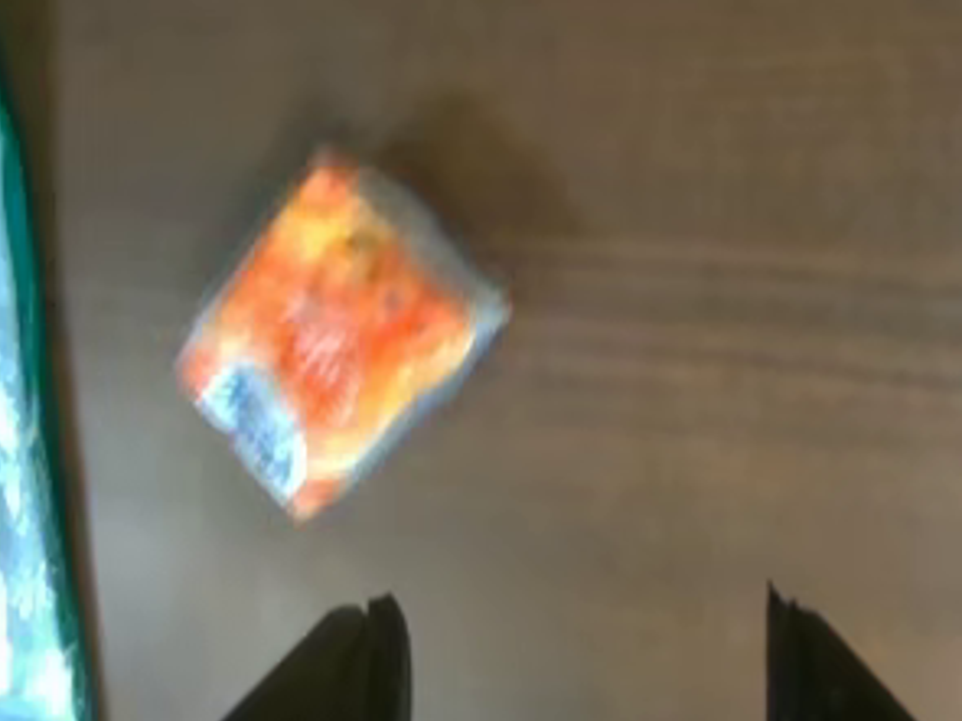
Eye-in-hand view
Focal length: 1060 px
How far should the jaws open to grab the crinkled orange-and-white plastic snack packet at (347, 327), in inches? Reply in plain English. A gripper closing on the crinkled orange-and-white plastic snack packet at (347, 327) needs an opening of about 2.9 inches.
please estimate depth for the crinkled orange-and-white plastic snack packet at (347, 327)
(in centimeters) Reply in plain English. The camera sees the crinkled orange-and-white plastic snack packet at (347, 327) at a depth of 24.1 centimeters.
